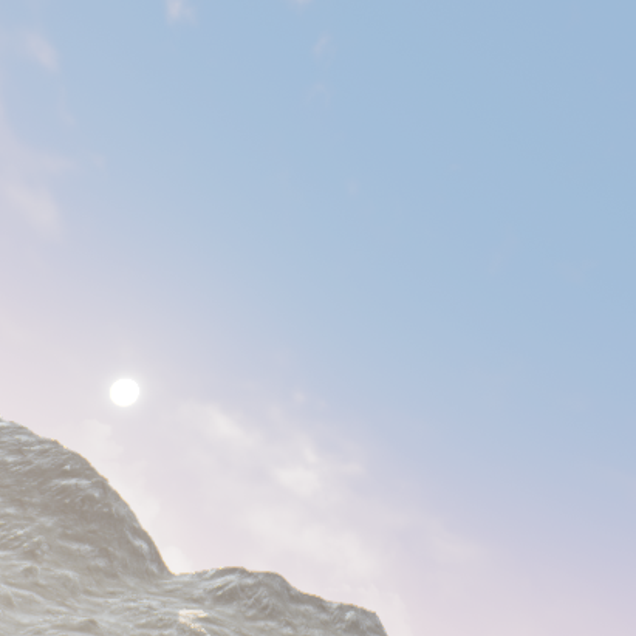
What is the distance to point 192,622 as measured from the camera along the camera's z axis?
7989 cm

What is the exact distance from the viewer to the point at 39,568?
76948 mm

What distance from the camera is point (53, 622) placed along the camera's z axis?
62.3 meters

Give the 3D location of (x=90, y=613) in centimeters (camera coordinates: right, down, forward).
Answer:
(-3222, 4143, 7210)

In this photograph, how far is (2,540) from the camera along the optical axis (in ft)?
265

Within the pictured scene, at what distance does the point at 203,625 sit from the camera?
266ft

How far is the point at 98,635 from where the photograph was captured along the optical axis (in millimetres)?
63678

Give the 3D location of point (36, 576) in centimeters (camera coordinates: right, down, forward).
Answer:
(-4118, 3739, 7418)

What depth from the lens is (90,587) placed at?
267 ft

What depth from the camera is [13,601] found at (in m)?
63.7

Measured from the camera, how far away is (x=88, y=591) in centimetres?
7985
